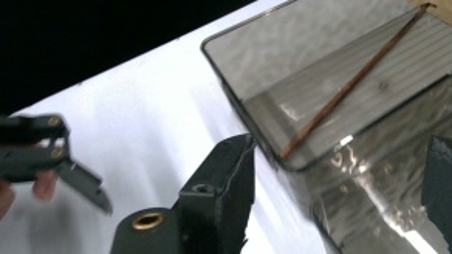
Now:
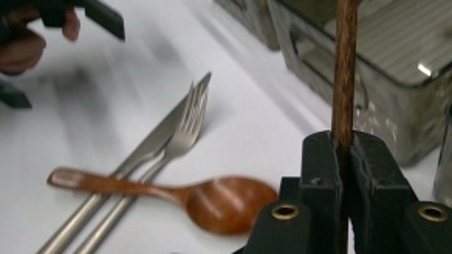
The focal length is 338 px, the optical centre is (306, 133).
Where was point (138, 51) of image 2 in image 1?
[138, 183]
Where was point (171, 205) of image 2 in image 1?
out of view
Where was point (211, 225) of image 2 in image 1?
out of view
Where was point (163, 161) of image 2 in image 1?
out of view
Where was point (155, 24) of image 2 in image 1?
[161, 136]
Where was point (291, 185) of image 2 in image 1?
on the gripper
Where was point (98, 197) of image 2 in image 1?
out of view
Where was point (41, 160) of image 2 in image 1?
out of view
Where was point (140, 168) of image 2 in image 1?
out of view
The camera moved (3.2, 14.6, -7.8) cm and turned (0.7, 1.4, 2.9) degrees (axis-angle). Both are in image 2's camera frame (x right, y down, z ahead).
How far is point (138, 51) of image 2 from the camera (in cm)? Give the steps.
Match in image 1: (138, 183)
Lens distortion: small
With the camera's turn undone = (138, 183) rotated by (-0.7, -1.4, -2.9) degrees = (130, 197)
Disparity in y = 197 - 51 = 146 px
Pixels from centre = 197 - 133 = 64 px
Depth = (focal length × move down - pixels from centre × move ahead) / disparity = (338 × 14.6 - 64 × (-7.8)) / 146 = (4934.8 - (-499.2)) / 146 = 5434 / 146 = 37.2 cm
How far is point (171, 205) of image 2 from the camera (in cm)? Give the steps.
Match in image 1: out of view, so can't triangulate
Estimated depth ≈ 23.6 cm
